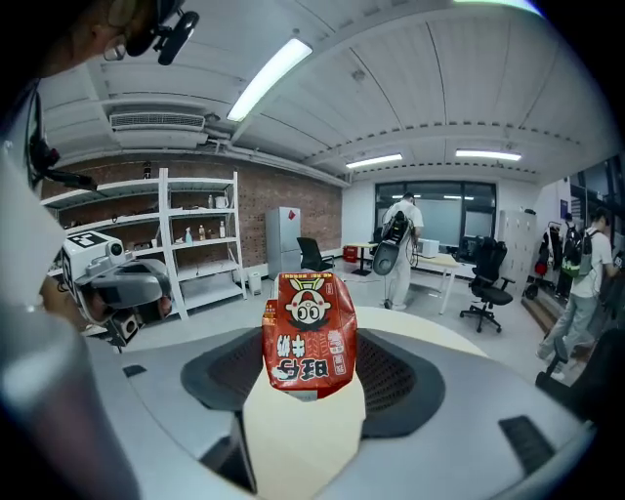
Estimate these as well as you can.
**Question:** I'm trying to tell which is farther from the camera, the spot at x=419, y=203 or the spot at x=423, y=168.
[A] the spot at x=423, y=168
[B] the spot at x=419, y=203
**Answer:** B

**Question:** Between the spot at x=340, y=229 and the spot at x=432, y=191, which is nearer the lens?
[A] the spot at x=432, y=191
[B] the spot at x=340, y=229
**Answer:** A

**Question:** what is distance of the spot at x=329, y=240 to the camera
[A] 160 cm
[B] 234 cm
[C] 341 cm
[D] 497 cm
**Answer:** D

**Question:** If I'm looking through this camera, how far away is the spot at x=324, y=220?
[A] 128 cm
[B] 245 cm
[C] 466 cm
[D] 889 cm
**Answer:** C

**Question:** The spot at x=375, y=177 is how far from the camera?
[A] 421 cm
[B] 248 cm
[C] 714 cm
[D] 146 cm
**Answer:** A

